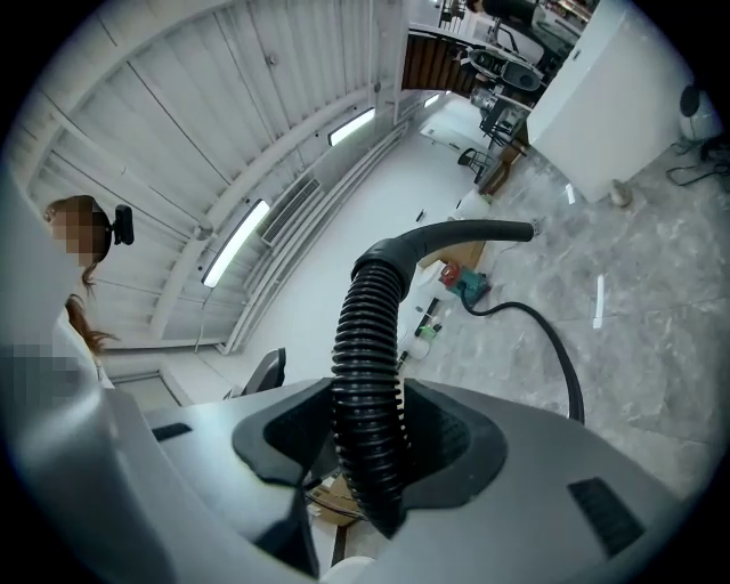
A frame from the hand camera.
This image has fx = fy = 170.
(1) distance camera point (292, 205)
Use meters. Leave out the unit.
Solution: 2.295
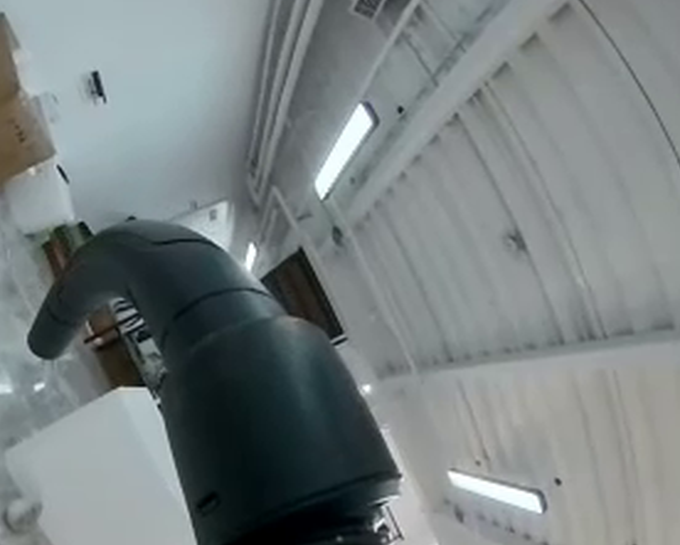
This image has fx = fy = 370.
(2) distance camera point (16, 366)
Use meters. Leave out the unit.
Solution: 1.540
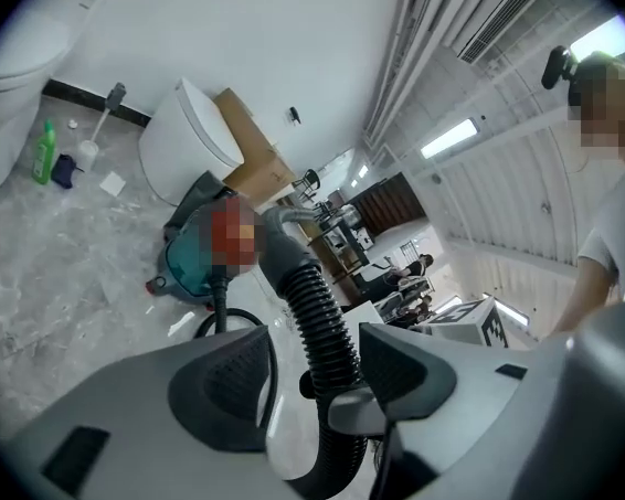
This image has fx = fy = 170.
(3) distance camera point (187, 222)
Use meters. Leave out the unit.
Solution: 0.523
